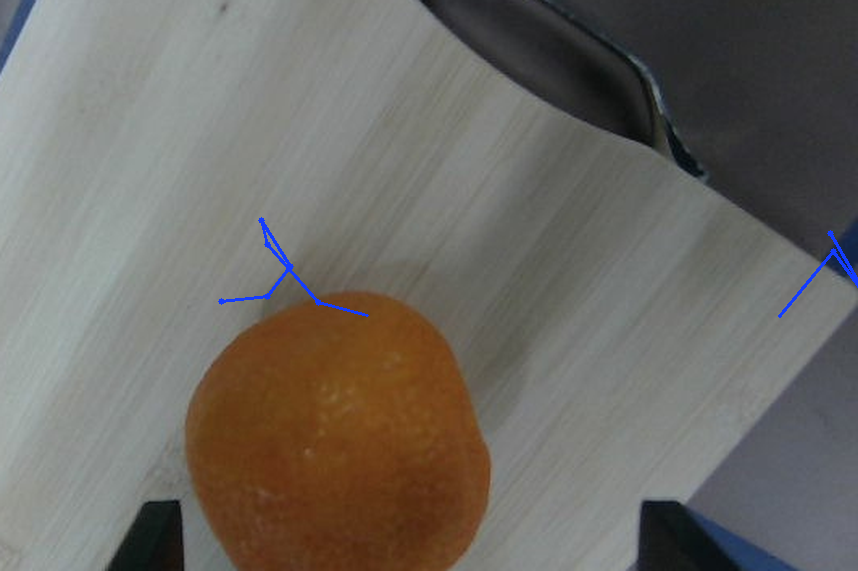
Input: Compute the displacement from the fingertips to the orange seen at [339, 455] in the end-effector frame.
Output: I'd say 1.4 centimeters to the left, 1.5 centimeters up and 0.2 centimeters back.
